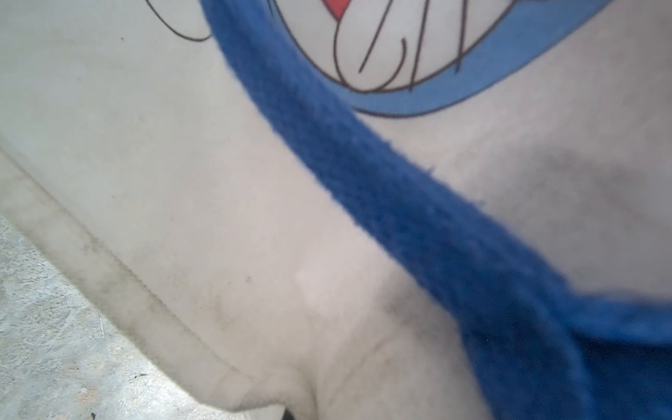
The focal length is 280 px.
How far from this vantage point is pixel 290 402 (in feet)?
0.271

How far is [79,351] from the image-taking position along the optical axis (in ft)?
0.640

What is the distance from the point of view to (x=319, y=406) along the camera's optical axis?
7.3 cm

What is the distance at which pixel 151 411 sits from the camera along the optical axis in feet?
0.717

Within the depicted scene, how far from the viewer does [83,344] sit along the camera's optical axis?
0.645 ft

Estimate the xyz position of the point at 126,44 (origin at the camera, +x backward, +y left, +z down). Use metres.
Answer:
(-0.112, 0.087, -0.064)

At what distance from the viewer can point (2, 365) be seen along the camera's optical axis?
6.79 inches

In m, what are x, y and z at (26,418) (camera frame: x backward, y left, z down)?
(-0.178, 0.229, 0.145)

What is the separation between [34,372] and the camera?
18.1cm

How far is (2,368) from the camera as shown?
0.172m

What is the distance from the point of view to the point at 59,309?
19.0 cm
